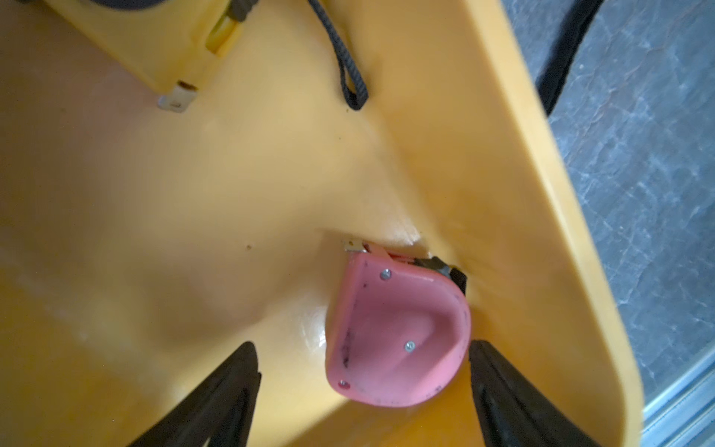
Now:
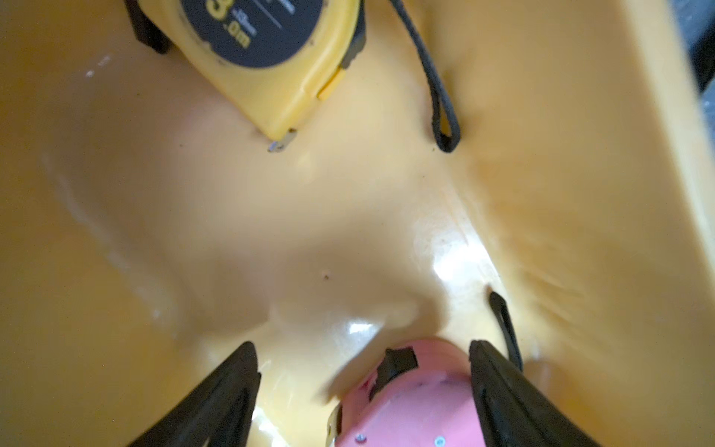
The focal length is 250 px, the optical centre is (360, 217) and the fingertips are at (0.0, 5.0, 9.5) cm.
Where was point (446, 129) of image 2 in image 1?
[351, 85]
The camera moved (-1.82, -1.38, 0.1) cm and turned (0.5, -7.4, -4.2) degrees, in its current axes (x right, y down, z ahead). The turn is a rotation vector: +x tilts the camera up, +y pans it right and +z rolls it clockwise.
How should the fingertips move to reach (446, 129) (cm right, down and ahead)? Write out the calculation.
Match in image 1: (351, 85)
Lens distortion: small
Corrected for the turn = (351, 85) rotated by (-0.5, 7.4, 4.2) degrees = (393, 88)
Disparity in x = 393 - 446 = -53 px
Pixels from centre = 393 - 360 = 33 px
Depth = (focal length * move right - pixels from centre * move ahead) / disparity = (250 * (-1.82) - 33 * 0.1) / (-53) = (-455 - 3.3) / (-53) = -458.3 / (-53) = 8.6 cm
Right of the camera ~ 3.0 cm
Down from the camera ~ -2.8 cm
From the fingertips = (right, down, depth) - fingertips = (3.0, -2.8, 8.6) - (0.0, 5.0, 9.5) = (3.0, -7.8, -0.9) cm
Between the fingers? no
